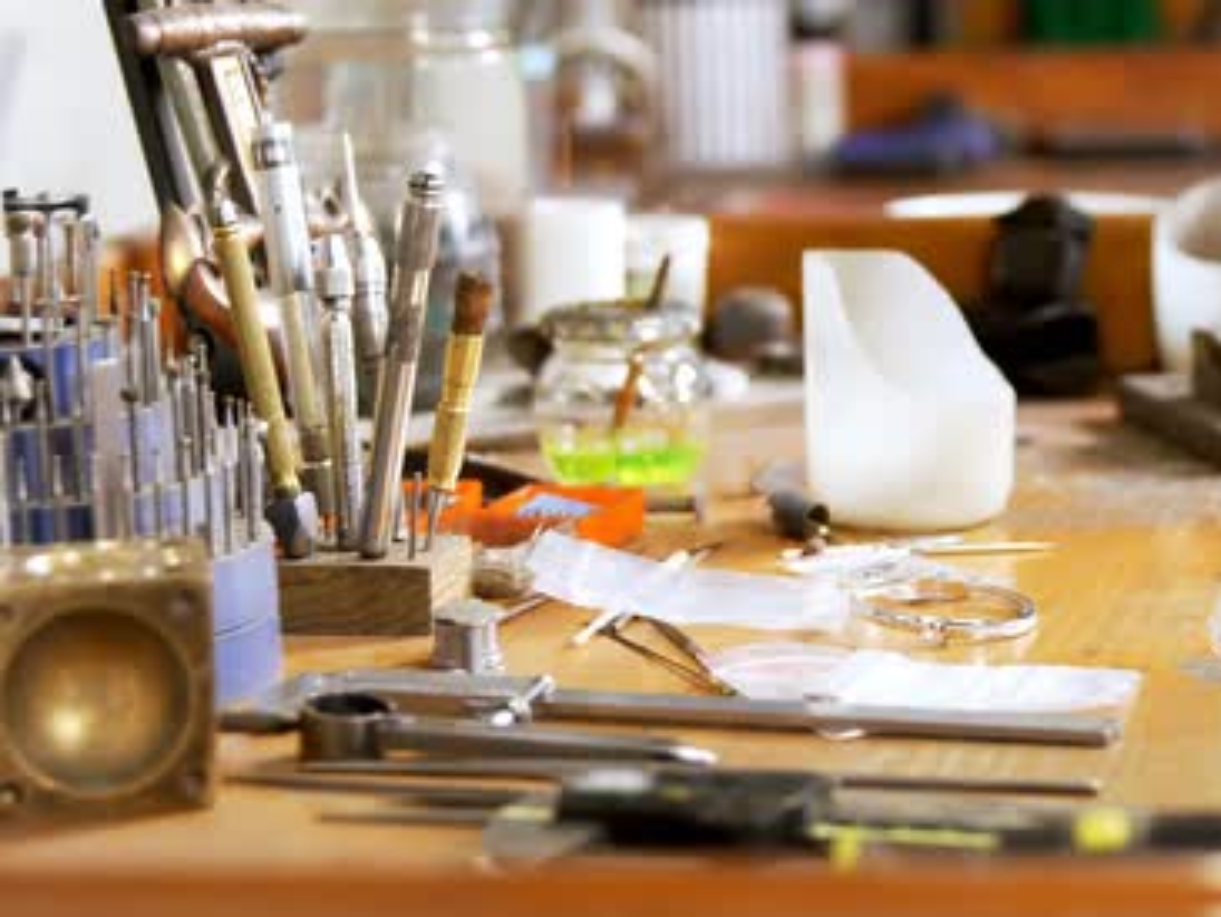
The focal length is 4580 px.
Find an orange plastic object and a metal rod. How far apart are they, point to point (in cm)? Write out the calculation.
Orange plastic object: pixel (546, 513), depth ≈ 166.8 cm
Metal rod: pixel (403, 356), depth ≈ 150.7 cm
Offset in the image plane ≈ 5.9 cm
Depth offset = 166.8 - 150.7 = 16.1 cm
Straight-line distance = √(offset in the image plane² + depth offset²) = √(5.9² + 16.1²) = 17.1 cm
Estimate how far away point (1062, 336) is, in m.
2.06
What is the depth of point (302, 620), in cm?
152.1
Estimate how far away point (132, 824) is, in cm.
131.1
